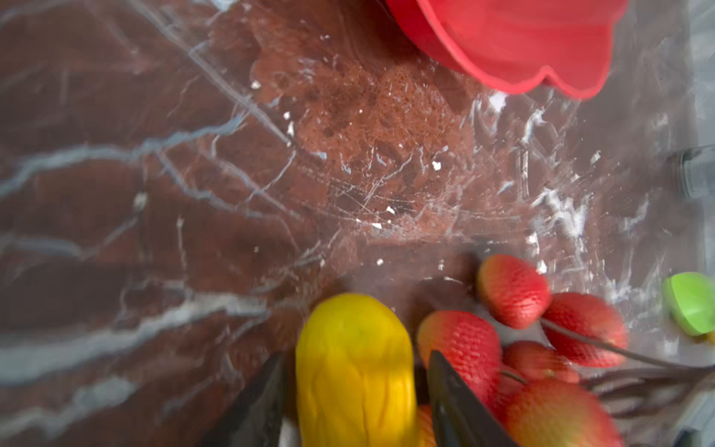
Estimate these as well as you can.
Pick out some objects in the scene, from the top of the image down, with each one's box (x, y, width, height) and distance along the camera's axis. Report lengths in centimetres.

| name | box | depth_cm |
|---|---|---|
| red plastic bowl | [386, 0, 242, 98] | 15.9 |
| red artificial fruit | [477, 254, 74, 75] | 13.4 |
| red artificial fruit | [543, 292, 84, 76] | 13.2 |
| red artificial fruit | [417, 311, 85, 94] | 11.4 |
| red artificial fruit | [502, 340, 77, 43] | 14.1 |
| red artificial fruit | [489, 365, 36, 59] | 11.2 |
| red artificial fruit | [504, 380, 119, 67] | 9.2 |

